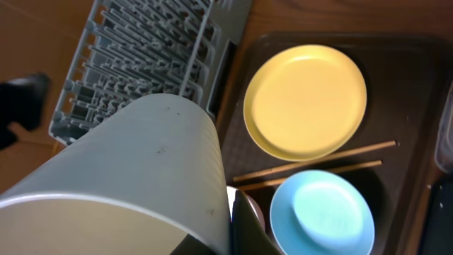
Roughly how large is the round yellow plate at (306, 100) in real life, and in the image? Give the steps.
True size ≈ 18.4 cm
Opposite edges: (244, 103), (365, 103)
Apparent size = 365 - 244 = 121 px
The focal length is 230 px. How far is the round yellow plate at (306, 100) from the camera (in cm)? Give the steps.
Depth = focal length × true size / apparent size = 230 × 18.4 / 121 = 35.0 cm
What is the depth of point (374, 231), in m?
0.257
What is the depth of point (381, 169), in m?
0.292
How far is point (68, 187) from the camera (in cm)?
5.3
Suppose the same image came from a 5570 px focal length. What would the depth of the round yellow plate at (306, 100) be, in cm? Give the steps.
Depth = focal length × true size / apparent size = 5570 × 18.4 / 121 = 847.0 cm
